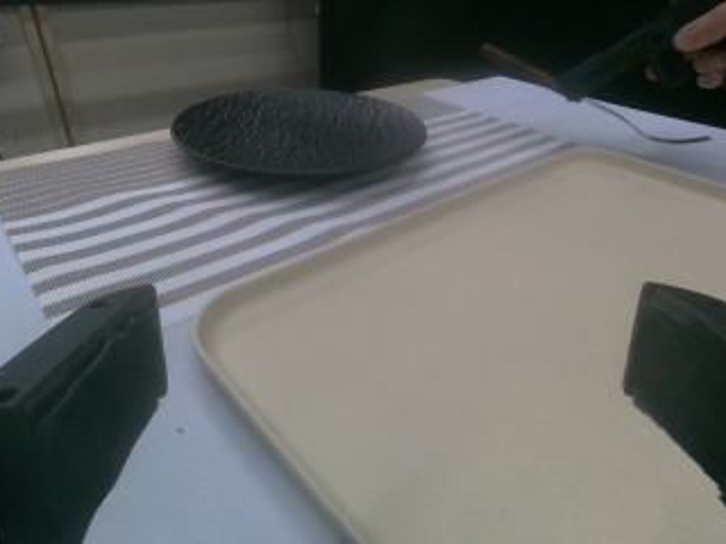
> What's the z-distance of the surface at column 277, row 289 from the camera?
244 mm.
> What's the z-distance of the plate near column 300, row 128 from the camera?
435 mm.
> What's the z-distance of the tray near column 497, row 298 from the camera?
254 mm.
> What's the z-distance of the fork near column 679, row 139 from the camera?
498 mm.
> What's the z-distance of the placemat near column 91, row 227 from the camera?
292 mm.
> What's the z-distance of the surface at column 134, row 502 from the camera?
153 mm.
